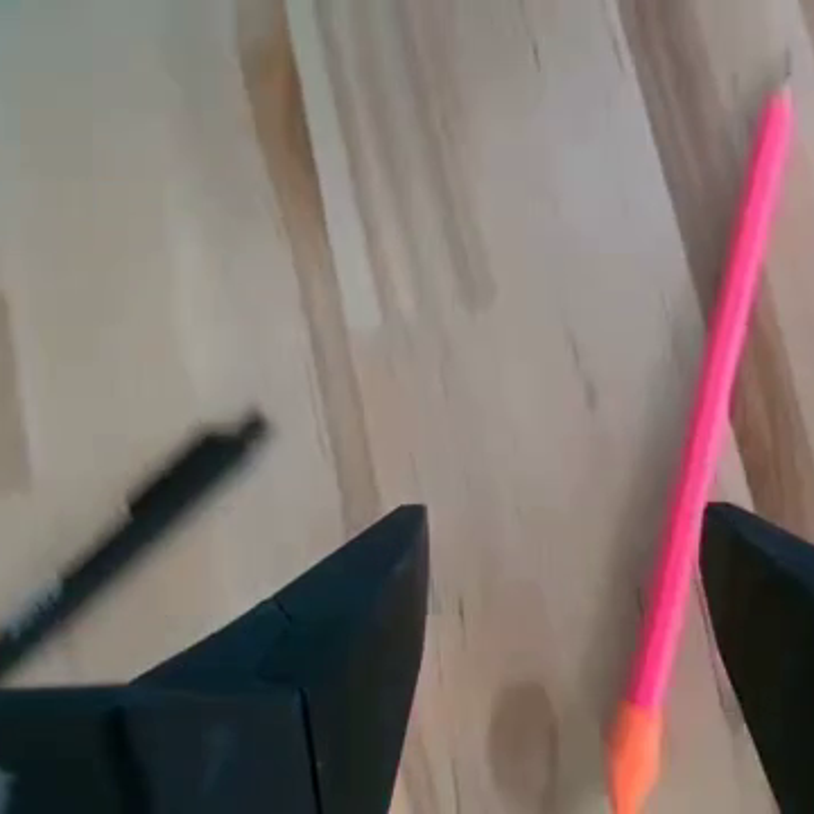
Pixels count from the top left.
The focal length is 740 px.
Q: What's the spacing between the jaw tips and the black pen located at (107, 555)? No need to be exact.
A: 14 cm
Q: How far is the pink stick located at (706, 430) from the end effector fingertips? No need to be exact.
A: 7 cm
